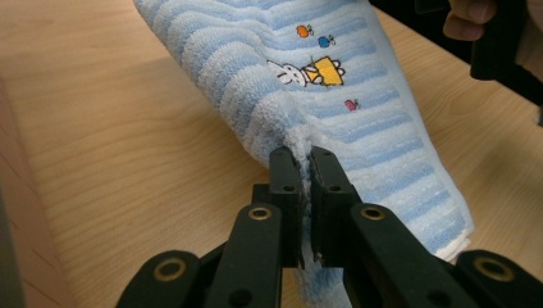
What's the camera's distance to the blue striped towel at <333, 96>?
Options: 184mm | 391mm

184mm

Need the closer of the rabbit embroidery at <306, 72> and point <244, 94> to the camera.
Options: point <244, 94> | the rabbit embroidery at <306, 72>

point <244, 94>

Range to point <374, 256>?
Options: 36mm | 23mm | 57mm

57mm

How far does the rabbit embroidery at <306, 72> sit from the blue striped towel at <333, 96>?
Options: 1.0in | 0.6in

1.0in

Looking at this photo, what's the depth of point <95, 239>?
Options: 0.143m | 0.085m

0.143m

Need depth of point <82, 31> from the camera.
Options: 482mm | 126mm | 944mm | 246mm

246mm

